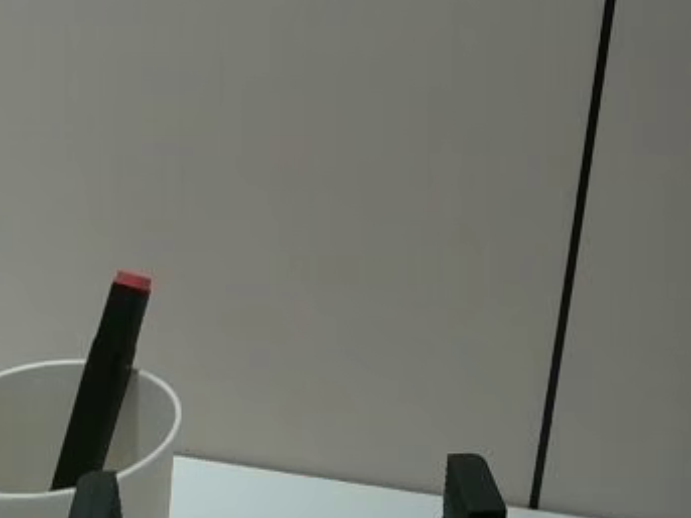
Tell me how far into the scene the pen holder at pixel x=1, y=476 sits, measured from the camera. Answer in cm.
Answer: It's roughly 28.9 cm from the lens.
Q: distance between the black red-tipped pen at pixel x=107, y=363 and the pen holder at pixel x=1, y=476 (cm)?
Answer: I get 6.0 cm.
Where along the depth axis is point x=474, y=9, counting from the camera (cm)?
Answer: About 33.7 cm from the camera.
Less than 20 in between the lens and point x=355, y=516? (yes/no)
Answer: Yes.
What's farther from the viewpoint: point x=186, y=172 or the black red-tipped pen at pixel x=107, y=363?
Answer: The more distant is point x=186, y=172.
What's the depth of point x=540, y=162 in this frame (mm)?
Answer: The camera is 356 mm from point x=540, y=162.
